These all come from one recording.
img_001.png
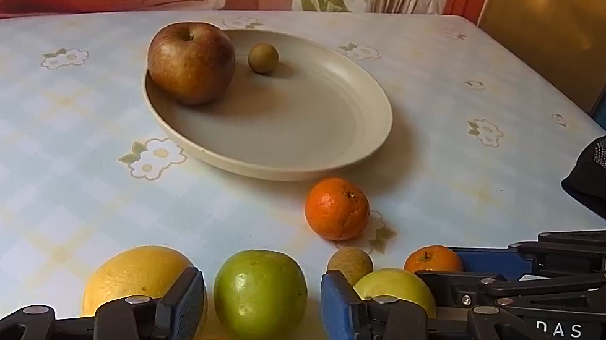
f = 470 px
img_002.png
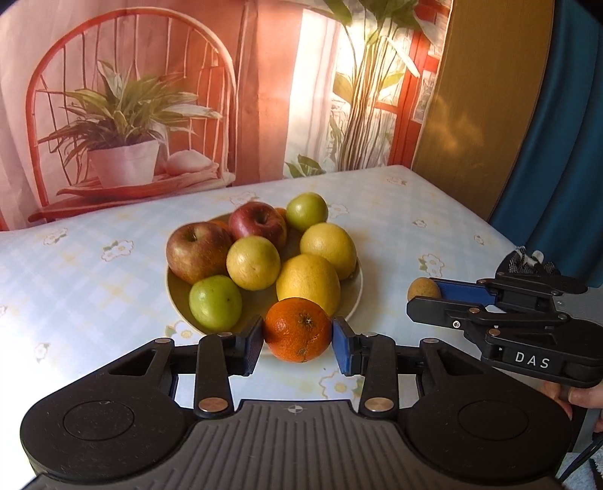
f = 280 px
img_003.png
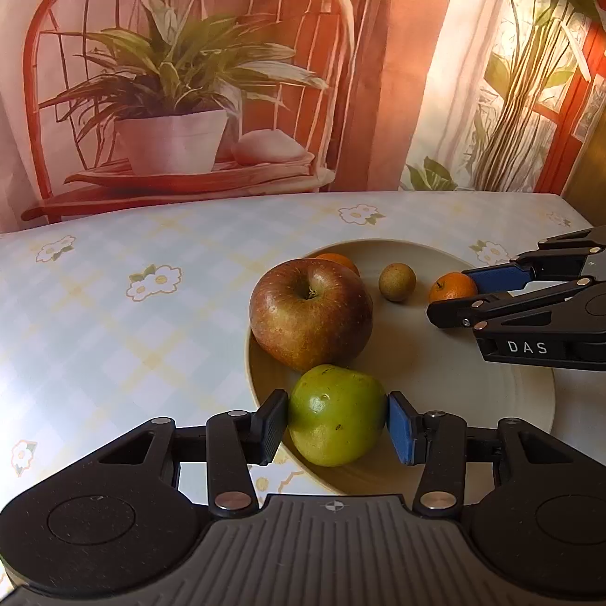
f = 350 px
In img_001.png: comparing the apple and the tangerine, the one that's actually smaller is the tangerine.
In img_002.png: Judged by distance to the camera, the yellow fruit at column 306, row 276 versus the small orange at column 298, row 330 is farther.
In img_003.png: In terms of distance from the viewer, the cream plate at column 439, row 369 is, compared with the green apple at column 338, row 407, farther.
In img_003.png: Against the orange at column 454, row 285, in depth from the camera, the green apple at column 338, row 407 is closer.
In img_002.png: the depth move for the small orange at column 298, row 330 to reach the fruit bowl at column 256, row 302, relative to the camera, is farther
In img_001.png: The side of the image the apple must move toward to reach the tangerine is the right.
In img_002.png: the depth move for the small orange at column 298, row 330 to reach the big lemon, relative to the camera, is farther
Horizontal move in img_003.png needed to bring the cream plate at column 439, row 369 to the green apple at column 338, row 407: left.
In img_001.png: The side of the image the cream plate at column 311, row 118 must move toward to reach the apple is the left.
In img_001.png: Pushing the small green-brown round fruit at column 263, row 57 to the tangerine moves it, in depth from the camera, closer
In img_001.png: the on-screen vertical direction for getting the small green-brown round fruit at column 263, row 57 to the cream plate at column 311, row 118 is down
